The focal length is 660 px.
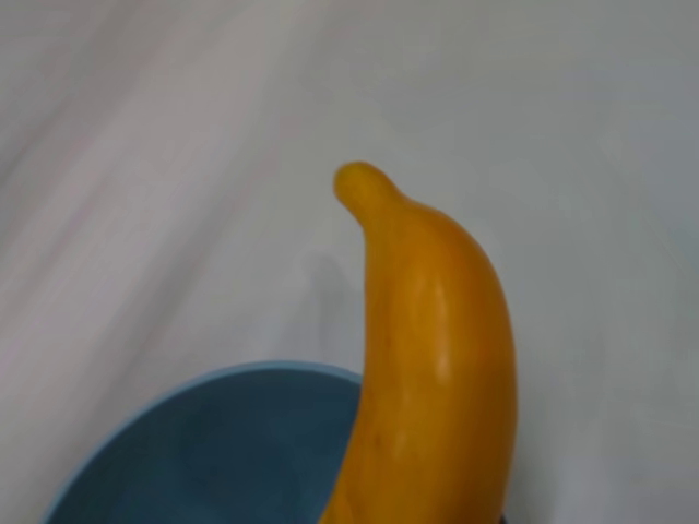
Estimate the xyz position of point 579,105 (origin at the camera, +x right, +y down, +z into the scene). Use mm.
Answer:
(92, -65, 275)

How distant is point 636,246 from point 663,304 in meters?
0.024

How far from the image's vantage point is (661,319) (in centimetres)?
23.1

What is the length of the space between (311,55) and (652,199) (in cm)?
17.0

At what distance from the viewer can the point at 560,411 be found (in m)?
0.229

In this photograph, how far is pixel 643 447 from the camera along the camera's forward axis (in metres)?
0.217

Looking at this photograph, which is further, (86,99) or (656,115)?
(86,99)

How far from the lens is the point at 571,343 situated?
236 mm

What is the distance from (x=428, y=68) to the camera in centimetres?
30.4

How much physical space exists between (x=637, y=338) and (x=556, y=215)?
0.182 ft

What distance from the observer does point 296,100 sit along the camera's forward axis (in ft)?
1.030

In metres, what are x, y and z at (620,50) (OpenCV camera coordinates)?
(0.111, -0.089, 0.280)

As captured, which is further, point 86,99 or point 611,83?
point 86,99

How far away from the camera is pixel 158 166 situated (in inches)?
12.47

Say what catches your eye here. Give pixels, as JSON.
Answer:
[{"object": "bowl", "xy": [217, 448]}, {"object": "banana", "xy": [437, 360]}]

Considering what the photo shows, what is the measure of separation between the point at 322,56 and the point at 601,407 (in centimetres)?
20.4

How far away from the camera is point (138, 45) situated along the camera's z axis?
352mm
